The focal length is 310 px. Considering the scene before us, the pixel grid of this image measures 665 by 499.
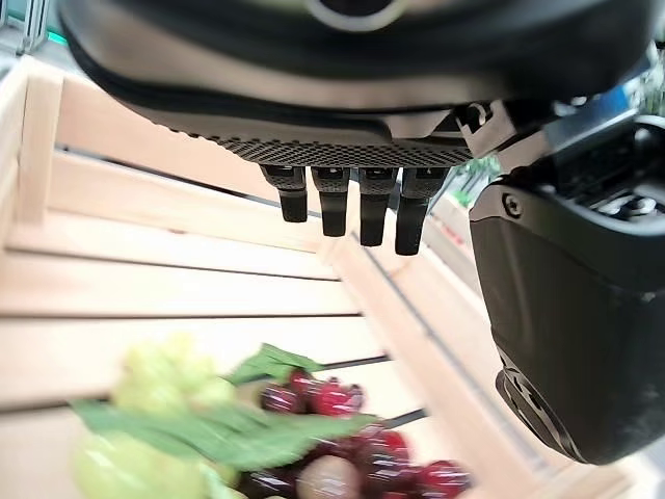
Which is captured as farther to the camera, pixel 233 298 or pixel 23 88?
pixel 233 298

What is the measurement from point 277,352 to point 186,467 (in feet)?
0.350

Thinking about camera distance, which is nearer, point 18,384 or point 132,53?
point 132,53

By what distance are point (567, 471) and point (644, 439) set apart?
0.236m

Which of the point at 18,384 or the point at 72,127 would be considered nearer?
the point at 18,384

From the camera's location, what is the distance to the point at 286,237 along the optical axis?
45.8cm

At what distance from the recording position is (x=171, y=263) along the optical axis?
1.117ft

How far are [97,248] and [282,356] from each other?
8.35 inches

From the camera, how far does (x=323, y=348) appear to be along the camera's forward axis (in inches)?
13.87

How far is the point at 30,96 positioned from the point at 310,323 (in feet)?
1.035

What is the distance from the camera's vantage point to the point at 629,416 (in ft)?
0.219

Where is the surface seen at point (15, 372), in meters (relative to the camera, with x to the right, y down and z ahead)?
(-0.211, 0.072, 0.198)

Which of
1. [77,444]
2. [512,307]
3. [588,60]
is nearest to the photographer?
[588,60]

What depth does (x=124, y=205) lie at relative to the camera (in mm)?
337

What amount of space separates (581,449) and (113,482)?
0.202 metres

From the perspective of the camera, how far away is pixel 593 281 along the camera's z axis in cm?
5.7

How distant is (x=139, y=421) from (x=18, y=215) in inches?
9.36

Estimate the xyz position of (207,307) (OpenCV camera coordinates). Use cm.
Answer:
(-14.0, 4.7, 31.6)

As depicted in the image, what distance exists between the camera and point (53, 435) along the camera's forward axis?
0.602 ft

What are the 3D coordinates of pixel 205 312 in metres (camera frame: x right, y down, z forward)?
(-0.139, 0.051, 0.310)

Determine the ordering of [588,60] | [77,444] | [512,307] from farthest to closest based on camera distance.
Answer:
[77,444] > [512,307] > [588,60]

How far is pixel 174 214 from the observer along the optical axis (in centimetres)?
36.6

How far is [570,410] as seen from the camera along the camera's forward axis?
0.077 meters
